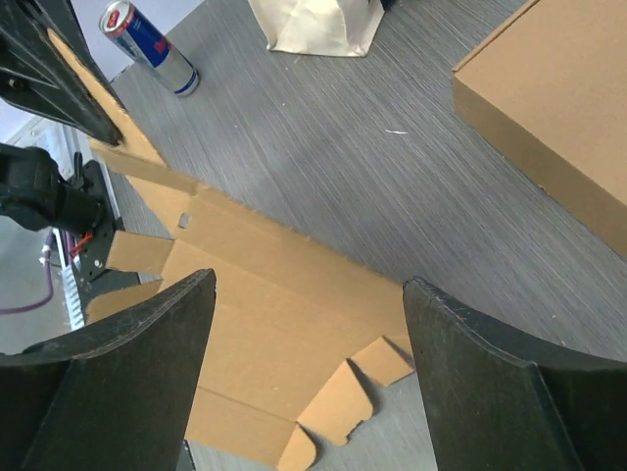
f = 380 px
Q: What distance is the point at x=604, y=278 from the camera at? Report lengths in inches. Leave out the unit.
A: 12.1
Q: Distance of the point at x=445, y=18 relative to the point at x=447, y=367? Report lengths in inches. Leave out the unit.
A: 17.8
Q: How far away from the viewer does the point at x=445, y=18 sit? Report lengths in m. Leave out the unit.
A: 0.435
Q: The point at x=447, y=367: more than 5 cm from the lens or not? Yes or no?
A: yes
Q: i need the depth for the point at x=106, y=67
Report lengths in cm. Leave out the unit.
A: 70.2
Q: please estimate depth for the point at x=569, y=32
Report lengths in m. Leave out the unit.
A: 0.312
